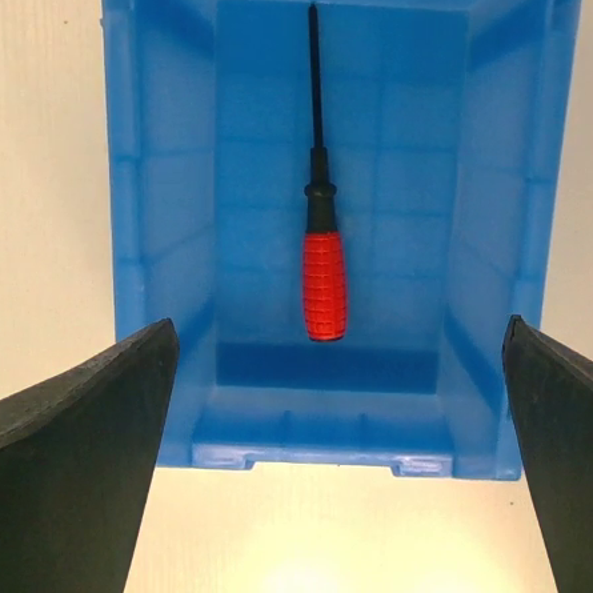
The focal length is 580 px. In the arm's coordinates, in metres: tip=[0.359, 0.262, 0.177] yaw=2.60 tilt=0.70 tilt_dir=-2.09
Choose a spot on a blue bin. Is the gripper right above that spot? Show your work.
Blue bin: at (447, 25)
Spot straight below the gripper: (345, 250)
Gap right in the image ≈ 0.051 m
Gap up in the image ≈ 0.113 m
Image right, in the arm's axes = (cos(yaw), sin(yaw)) = (cos(2.60), sin(2.60)) = (-0.857, 0.516)
Image up, in the arm's axes = (-sin(yaw), cos(yaw)) = (-0.516, -0.857)
Move = gap right × image right + gap up × image up = 0.051 × (-0.857, 0.516) + 0.113 × (-0.516, -0.857) = (-0.102, -0.071) m
New position = tip + move = (0.359, 0.262) + (-0.102, -0.071) = (0.257, 0.191) m
Length of the move = √((-0.102)² + (-0.071)²) = 0.124 m
Lined up (within 0.02 m)? 0.124 ≥ 0.02, so no
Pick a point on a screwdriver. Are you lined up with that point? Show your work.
Screwdriver: at (321, 273)
Spot straight below the gripper: (345, 250)
Gap right in the image ≈ -0.011 m
Gap up in the image ≈ -0.010 m
Image right, in the arm's axes = (cos(yaw), sin(yaw)) = (cos(2.60), sin(2.60)) = (-0.857, 0.516)
Image up, in the arm's axes = (-sin(yaw), cos(yaw)) = (-0.516, -0.857)
Move = gap right × image right + gap up × image up = -0.011 × (-0.857, 0.516) + (-0.010) × (-0.516, -0.857) = (0.015, 0.003) m
New position = tip + move = (0.359, 0.262) + (0.015, 0.003) = (0.374, 0.265) m
Length of the move = √(0.015² + 0.003²) = 0.015 m
Lined up (within 0.02 m)? 0.015 < 0.02, so yes
